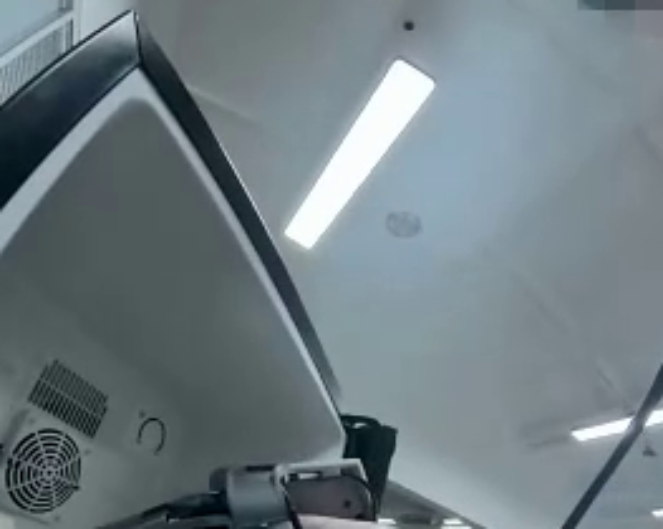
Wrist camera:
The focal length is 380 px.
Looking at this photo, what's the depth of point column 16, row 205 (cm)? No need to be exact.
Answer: I'd say 9 cm.
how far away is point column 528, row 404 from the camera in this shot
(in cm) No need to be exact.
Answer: I'd say 405 cm.
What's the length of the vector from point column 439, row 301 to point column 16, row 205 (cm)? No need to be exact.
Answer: My estimate is 366 cm.
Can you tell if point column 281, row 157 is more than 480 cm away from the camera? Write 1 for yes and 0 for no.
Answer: 0
